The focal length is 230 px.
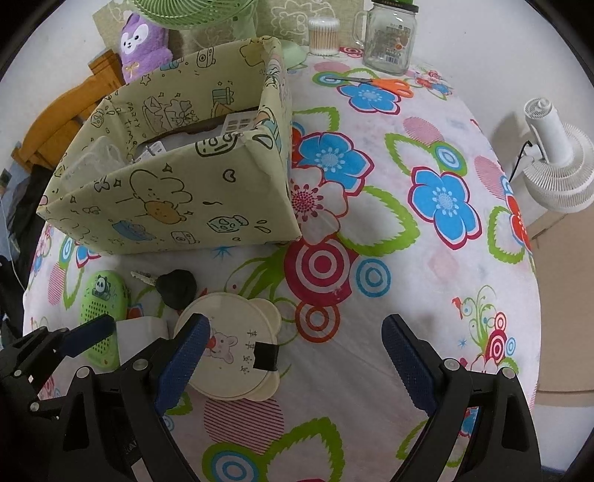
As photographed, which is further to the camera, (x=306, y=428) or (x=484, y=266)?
(x=484, y=266)

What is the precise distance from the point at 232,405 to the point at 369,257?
0.142 m

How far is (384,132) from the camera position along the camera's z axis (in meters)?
0.203

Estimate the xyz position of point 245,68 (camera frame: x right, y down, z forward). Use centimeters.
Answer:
(-4.4, -16.4, 15.0)

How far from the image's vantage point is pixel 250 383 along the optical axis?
0.407 feet

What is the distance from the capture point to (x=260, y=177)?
3.56 inches

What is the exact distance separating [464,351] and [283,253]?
15.9 cm

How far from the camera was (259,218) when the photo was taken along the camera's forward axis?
0.392 ft

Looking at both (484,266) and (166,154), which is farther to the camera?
(484,266)

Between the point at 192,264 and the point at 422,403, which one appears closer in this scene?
the point at 422,403

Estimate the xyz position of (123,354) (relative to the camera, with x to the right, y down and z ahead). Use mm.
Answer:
(-124, 73, 118)

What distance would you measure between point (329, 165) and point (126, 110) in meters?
0.229

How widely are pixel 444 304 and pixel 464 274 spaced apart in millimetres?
33

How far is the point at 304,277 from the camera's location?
0.155 metres

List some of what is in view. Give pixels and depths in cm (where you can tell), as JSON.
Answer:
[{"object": "white fan", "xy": [557, 159]}, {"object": "glass jar", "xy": [390, 37]}, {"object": "box", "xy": [178, 193], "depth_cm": 9.3}, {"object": "purple plush", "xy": [143, 44]}, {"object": "compact", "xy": [237, 356], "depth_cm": 13.1}]

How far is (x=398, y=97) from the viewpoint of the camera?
23.0 centimetres

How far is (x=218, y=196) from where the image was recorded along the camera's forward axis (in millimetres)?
99

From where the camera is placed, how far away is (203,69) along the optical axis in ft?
0.470
